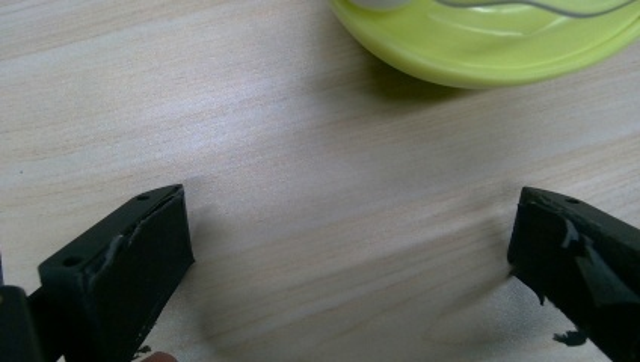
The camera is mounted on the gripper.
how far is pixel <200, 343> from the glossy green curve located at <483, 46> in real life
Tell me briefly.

About 0.103m apart.

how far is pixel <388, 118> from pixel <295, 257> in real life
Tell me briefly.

About 0.052m apart.

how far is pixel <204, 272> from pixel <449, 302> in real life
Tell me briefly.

About 0.071m apart.

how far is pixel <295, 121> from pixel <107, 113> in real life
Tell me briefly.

About 0.060m apart.

